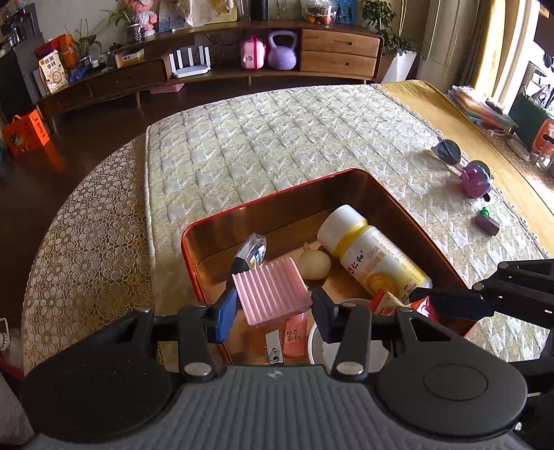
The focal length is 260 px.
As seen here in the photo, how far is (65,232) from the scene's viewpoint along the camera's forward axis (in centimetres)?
27.0

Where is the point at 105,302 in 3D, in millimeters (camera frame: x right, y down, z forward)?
(-173, 74, 218)

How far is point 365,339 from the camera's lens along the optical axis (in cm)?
7.6

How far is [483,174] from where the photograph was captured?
270 millimetres

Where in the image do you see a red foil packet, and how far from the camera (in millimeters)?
(424, 306), 132 millimeters

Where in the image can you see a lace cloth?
(86, 235)

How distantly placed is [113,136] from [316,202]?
1.527 metres

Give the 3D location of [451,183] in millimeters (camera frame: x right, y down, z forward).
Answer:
(270, -72, 323)

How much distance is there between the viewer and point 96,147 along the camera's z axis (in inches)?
48.08

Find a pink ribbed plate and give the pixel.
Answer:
(270, 290)

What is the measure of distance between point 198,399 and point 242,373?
14 millimetres

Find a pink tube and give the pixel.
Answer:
(294, 334)

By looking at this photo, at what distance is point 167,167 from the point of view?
0.324 metres

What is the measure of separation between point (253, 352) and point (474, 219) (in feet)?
1.069

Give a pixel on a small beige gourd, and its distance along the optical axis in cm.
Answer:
(313, 264), 21.4 cm

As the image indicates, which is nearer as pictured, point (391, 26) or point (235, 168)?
point (235, 168)

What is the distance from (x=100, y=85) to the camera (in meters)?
1.229

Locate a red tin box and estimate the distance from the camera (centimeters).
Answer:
[278,196], 21.7 centimeters

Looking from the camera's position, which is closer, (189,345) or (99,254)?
(189,345)

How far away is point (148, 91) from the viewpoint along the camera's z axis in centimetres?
152.9

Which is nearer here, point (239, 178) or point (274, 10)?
point (239, 178)

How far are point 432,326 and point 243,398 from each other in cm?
6.5

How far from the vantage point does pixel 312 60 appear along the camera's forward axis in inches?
51.63
